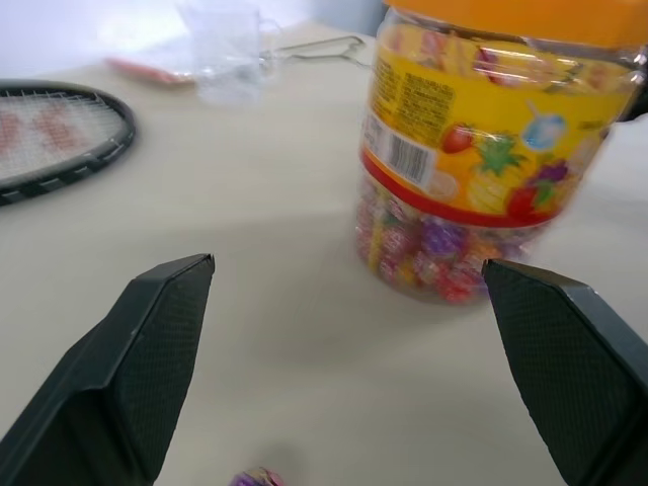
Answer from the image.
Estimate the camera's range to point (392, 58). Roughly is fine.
20 cm
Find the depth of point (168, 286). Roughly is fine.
7 cm
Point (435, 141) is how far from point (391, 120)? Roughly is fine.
3 cm
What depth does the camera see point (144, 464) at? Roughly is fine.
6 cm
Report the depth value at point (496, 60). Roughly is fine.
17 cm
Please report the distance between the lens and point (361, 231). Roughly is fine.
29 cm
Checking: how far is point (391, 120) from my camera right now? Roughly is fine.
21 cm
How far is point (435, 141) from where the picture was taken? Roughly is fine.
20 cm
